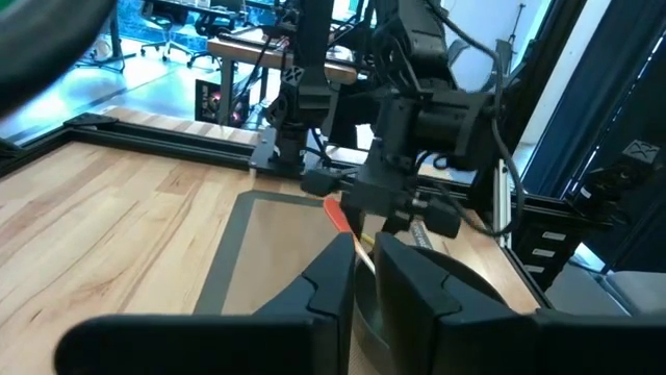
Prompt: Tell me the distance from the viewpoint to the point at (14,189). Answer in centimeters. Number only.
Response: 42.8

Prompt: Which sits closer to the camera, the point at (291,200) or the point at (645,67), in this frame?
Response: point at (291,200)

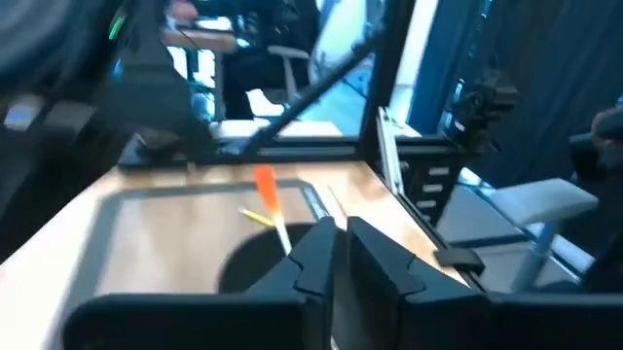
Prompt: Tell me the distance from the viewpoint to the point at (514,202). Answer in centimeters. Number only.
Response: 64.9

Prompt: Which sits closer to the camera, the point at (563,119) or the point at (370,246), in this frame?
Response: point at (370,246)

